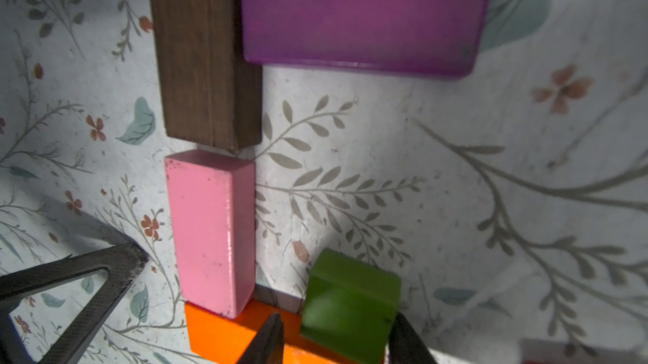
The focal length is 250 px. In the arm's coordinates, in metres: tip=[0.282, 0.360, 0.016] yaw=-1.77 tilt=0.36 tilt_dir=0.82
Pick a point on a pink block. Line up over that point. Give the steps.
Pink block: pixel (209, 180)
Where the gripper would land: (339, 326)
Gap right in the picture ≈ -0.044 m
Gap up in the picture ≈ 0.053 m
Picture right, in the arm's axes = (cos(yaw), sin(yaw)) = (cos(-1.77), sin(-1.77)) = (-0.198, -0.980)
Picture up, in the arm's axes = (-sin(yaw), cos(yaw)) = (0.980, -0.198)
Move = gap right × picture right + gap up × picture up = -0.044 × (-0.198, -0.980) + 0.053 × (0.980, -0.198) = (0.061, 0.033) m
Target = tip + move = (0.282, 0.360) + (0.061, 0.033) = (0.343, 0.393) m
Length of the move = √(0.061² + 0.033²) = 0.069 m
Lined up before the move (within 0.02 m)? 0.069 ≥ 0.02, so no
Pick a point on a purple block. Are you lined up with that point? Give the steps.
Purple block: pixel (394, 22)
Where the gripper would land: (339, 326)
Gap right in the picture ≈ 0.016 m
Gap up in the picture ≈ 0.093 m
Picture right, in the arm's axes = (cos(yaw), sin(yaw)) = (cos(-1.77), sin(-1.77)) = (-0.198, -0.980)
Picture up, in the arm's axes = (-sin(yaw), cos(yaw)) = (0.980, -0.198)
Move = gap right × picture right + gap up × picture up = 0.016 × (-0.198, -0.980) + 0.093 × (0.980, -0.198) = (0.088, -0.034) m
Target = tip + move = (0.282, 0.360) + (0.088, -0.034) = (0.370, 0.326) m
Length of the move = √(0.088² + (-0.034)²) = 0.094 m
Lined up (within 0.02 m)? 0.094 ≥ 0.02, so no
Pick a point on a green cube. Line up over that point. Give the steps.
Green cube: pixel (353, 295)
Where the gripper would land: (339, 326)
Gap right in the picture ≈ 0.007 m
Gap up in the picture ≈ 0.021 m
Picture right, in the arm's axes = (cos(yaw), sin(yaw)) = (cos(-1.77), sin(-1.77)) = (-0.198, -0.980)
Picture up, in the arm's axes = (-sin(yaw), cos(yaw)) = (0.980, -0.198)
Move = gap right × picture right + gap up × picture up = 0.007 × (-0.198, -0.980) + 0.021 × (0.980, -0.198) = (0.019, -0.011) m
Target = tip + move = (0.282, 0.360) + (0.019, -0.011) = (0.301, 0.349) m
Length of the move = √(0.019² + (-0.011)²) = 0.022 m
Lined up before the move (within 0.02 m)? 0.022 ≥ 0.02, so no
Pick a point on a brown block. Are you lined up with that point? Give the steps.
Brown block: pixel (209, 81)
Where the gripper would land: (339, 326)
Gap right in the picture ≈ -0.038 m
Gap up in the picture ≈ 0.083 m
Picture right, in the arm's axes = (cos(yaw), sin(yaw)) = (cos(-1.77), sin(-1.77)) = (-0.198, -0.980)
Picture up, in the arm's axes = (-sin(yaw), cos(yaw)) = (0.980, -0.198)
Move = gap right × picture right + gap up × picture up = -0.038 × (-0.198, -0.980) + 0.083 × (0.980, -0.198) = (0.089, 0.021) m
Target = tip + move = (0.282, 0.360) + (0.089, 0.021) = (0.371, 0.381) m
Length of the move = √(0.089² + 0.021²) = 0.091 m
Lined up (within 0.02 m)? 0.091 ≥ 0.02, so no
